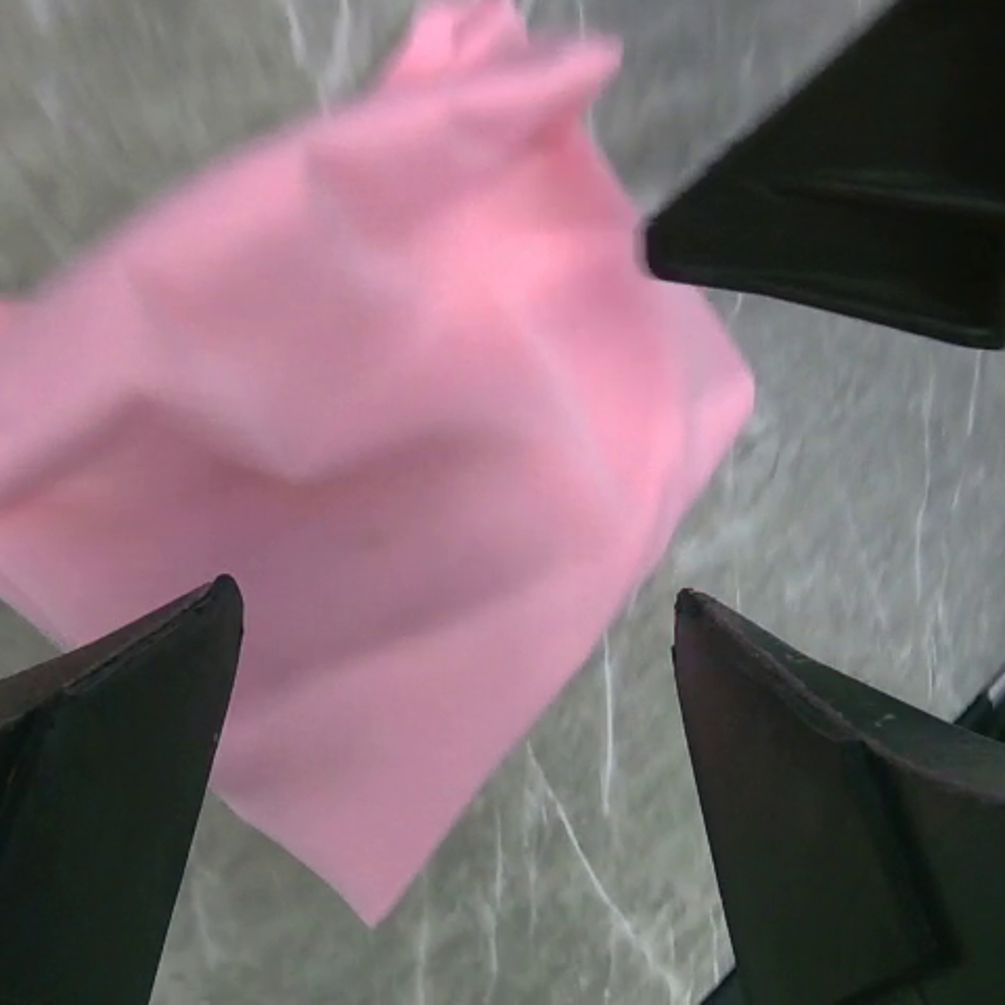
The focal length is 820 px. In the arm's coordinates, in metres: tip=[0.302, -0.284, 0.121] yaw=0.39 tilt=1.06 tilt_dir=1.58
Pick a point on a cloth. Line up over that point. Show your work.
Cloth: at (375, 377)
Where the gripper would land: (282, 587)
Error right in the image ≈ 0.022 m
Error up in the image ≈ 0.060 m
Image right, in the arm's axes = (cos(yaw), sin(yaw)) = (cos(0.39), sin(0.39)) = (0.925, 0.380)
Image up, in the arm's axes = (-sin(yaw), cos(yaw)) = (-0.380, 0.925)
Move = error right · image right + error up · image up = 0.022 · (0.925, 0.380) + 0.060 · (-0.380, 0.925) = (-0.002, 0.064) m
Target = tip + move = (0.302, -0.284) + (-0.002, 0.064) = (0.300, -0.220) m
Distance to move = √((-0.002)² + 0.064²) = 0.064 m
Lined up before moving (within 0.02 m)? 0.064 ≥ 0.02, so no
